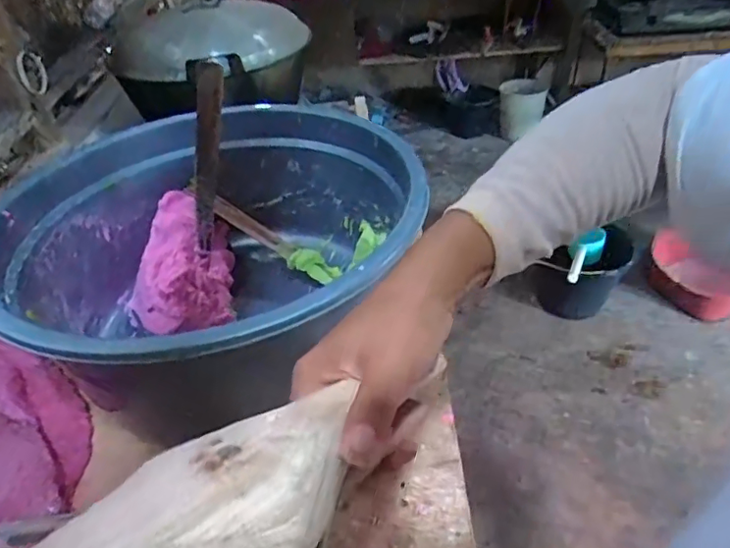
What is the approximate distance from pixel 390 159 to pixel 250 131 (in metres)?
0.21

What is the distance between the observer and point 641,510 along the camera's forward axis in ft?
4.40

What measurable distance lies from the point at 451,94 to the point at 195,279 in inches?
92.22

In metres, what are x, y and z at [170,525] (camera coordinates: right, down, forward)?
(-0.057, 0.074, 0.164)

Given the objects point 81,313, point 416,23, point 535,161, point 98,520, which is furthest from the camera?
point 416,23

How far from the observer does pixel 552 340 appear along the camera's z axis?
1.77 meters

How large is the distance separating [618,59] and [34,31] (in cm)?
206.8

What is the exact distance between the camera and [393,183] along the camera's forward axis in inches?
23.57

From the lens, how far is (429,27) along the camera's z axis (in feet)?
7.70

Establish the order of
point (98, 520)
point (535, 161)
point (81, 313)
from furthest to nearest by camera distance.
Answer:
1. point (81, 313)
2. point (535, 161)
3. point (98, 520)

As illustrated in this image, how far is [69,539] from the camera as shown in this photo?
6.26 inches

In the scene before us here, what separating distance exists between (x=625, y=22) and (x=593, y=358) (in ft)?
5.32

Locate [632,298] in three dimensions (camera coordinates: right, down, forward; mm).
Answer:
(894, 80, 1842)

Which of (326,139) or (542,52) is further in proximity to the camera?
(542,52)

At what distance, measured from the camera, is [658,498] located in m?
1.37

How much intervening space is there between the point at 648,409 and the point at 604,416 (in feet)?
0.44

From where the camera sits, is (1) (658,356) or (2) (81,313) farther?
(1) (658,356)

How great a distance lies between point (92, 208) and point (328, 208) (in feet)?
0.90

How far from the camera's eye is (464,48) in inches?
92.50

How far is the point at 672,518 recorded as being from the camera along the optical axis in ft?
4.29

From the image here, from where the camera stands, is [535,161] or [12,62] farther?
[12,62]

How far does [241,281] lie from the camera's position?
68.7 cm

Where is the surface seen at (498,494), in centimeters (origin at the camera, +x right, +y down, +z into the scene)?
(34.5, 56.7, 142.5)
